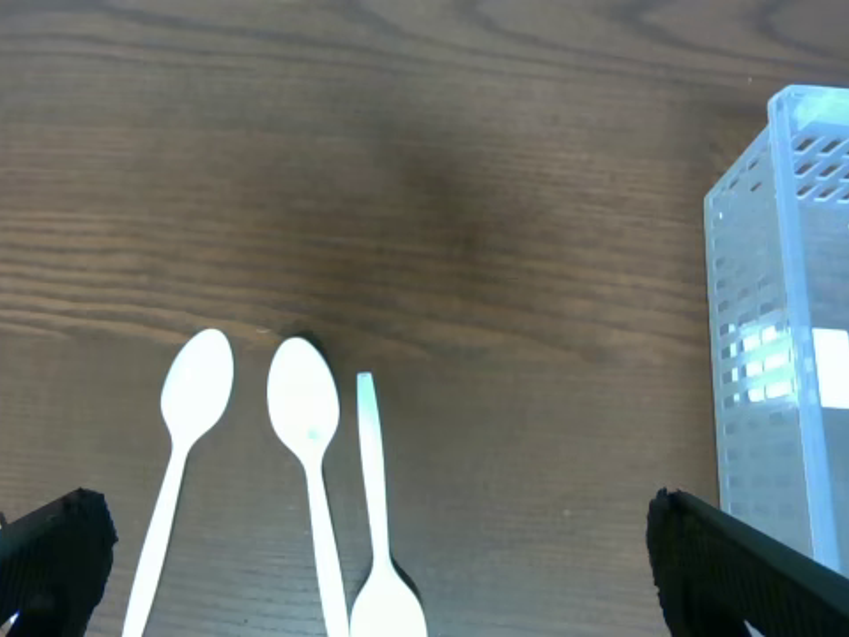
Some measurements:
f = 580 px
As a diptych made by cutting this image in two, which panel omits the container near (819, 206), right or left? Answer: Left
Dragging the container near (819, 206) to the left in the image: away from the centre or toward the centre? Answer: Toward the centre
